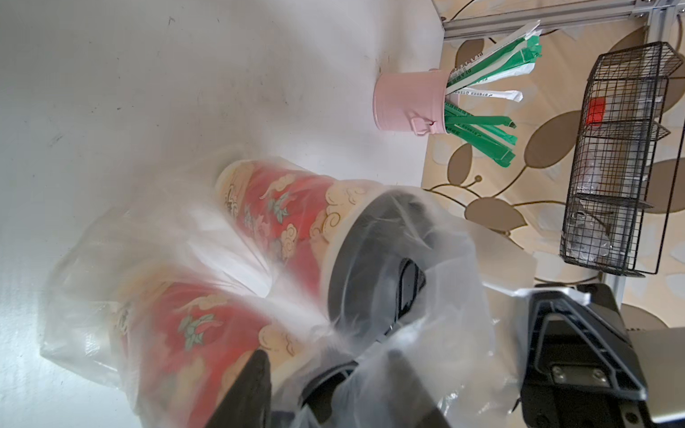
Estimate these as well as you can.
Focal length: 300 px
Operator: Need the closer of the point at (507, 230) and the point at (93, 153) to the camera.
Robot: The nearer one is the point at (93, 153).
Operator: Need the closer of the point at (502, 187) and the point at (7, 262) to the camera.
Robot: The nearer one is the point at (7, 262).
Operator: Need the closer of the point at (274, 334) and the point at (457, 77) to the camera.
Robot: The nearer one is the point at (274, 334).
